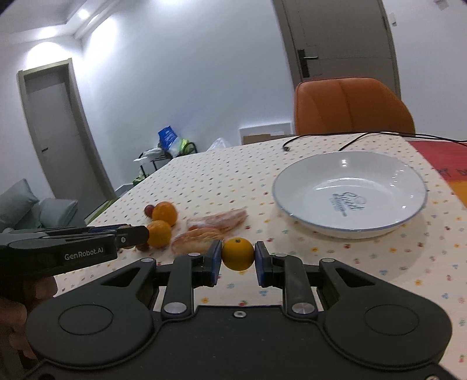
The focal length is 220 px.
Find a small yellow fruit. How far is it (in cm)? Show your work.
Position in the image: (237, 250)
Endpoints: (238, 237), (238, 271)
Span in pixels = 271 - 237 = 34 px
Actual span ≈ 2.1 cm
Distance from the camera = focal length * actual span / span in pixels = 220 * 2.1 / 34 = 13.6 cm
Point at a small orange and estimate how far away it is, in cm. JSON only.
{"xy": [164, 211], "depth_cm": 31.3}
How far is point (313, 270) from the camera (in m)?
0.087
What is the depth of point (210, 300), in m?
0.190
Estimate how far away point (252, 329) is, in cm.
4.8
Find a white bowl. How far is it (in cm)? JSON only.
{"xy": [346, 194], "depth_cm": 28.3}
